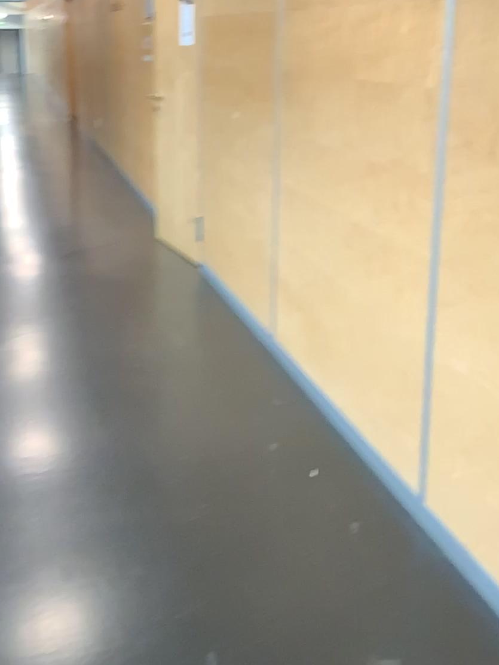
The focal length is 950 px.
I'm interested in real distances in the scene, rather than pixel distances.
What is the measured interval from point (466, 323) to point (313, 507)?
0.86 m

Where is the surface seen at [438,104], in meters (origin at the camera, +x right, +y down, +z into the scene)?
(0.51, -0.61, 2.53)

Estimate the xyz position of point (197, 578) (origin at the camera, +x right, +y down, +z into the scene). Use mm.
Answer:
(-146, 677, 2686)

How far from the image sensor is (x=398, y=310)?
2.94 meters

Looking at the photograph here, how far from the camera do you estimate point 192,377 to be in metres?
4.12

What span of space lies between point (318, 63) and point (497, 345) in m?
1.52

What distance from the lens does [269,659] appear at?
2357 mm

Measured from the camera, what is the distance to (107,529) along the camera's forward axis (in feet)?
9.59

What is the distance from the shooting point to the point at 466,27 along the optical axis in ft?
7.83

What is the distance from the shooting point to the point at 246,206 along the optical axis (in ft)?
14.5

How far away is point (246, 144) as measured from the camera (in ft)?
14.2

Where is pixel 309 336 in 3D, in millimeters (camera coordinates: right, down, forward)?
(226, 15, 3629)

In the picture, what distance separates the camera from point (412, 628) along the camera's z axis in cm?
250

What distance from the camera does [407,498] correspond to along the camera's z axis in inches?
120
